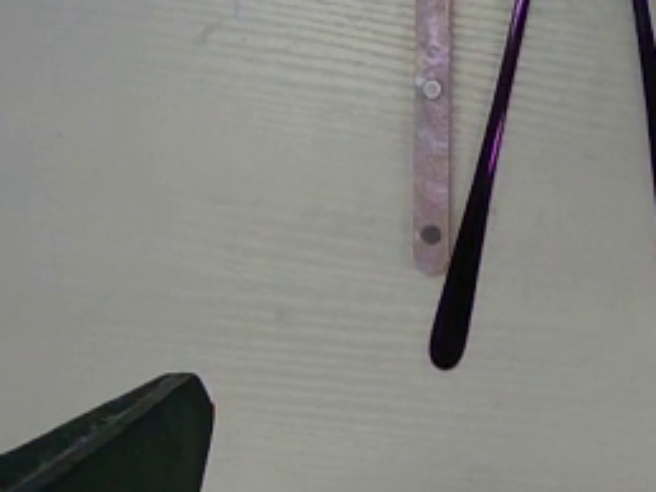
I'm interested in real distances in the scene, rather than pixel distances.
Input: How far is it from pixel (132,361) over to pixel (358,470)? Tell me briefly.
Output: Roughly 81 mm.
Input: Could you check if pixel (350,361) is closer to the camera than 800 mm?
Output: Yes.
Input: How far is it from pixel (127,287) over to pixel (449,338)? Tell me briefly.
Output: Estimated: 105 mm.
